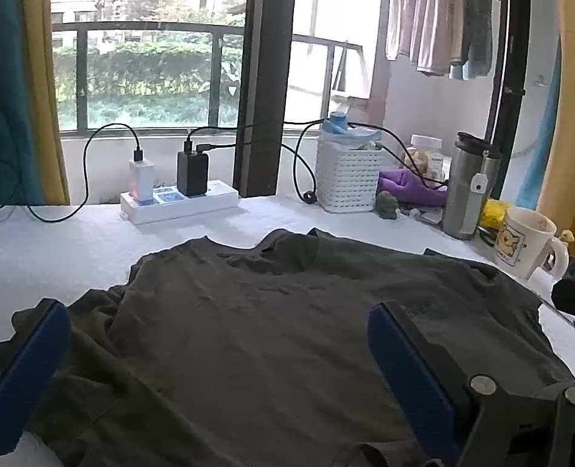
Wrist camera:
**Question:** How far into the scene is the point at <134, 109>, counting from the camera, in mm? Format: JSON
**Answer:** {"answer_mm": 1955}

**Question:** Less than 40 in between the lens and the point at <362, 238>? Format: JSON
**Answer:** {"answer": true}

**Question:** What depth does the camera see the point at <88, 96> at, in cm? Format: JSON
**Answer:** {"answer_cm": 179.9}

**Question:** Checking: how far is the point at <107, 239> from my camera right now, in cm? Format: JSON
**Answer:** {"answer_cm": 47.0}

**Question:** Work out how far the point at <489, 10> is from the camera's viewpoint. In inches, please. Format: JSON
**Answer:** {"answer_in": 52.4}

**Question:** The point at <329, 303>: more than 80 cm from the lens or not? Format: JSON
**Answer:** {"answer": false}

